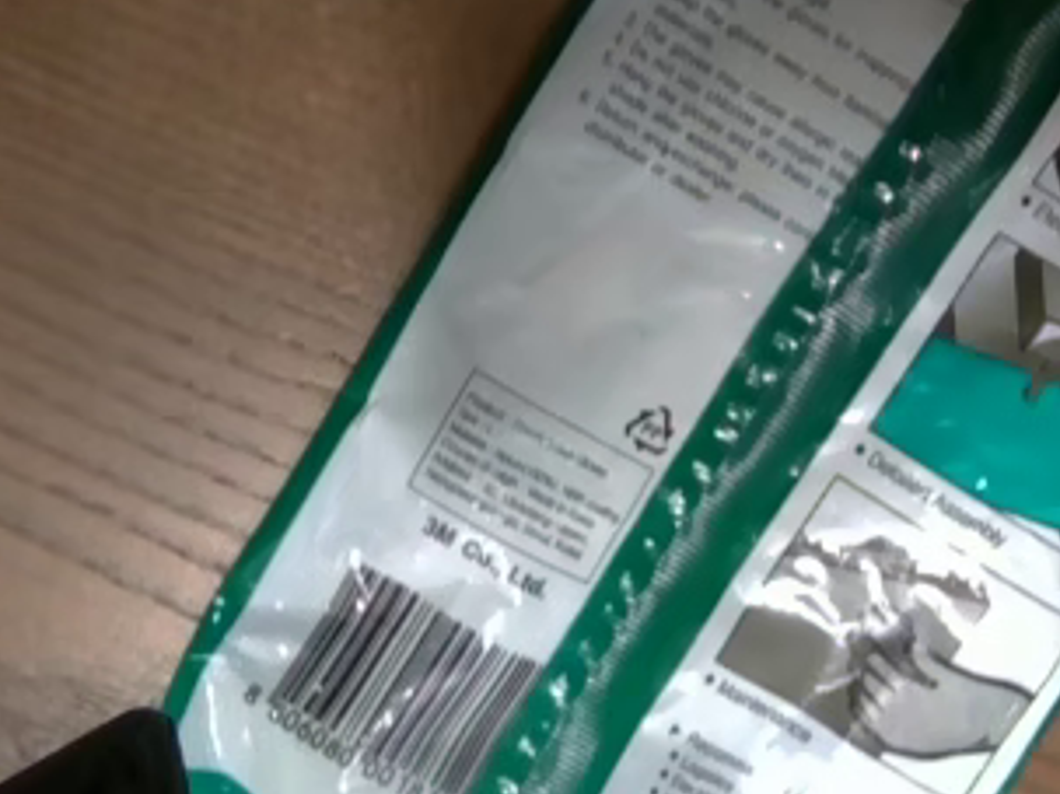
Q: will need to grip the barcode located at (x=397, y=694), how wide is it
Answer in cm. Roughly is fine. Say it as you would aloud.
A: four centimetres
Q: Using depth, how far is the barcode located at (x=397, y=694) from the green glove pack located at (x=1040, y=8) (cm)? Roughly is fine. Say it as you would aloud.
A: fifteen centimetres
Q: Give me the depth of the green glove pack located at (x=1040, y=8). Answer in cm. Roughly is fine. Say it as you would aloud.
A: eighteen centimetres
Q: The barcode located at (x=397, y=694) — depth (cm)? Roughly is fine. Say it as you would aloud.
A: nineteen centimetres
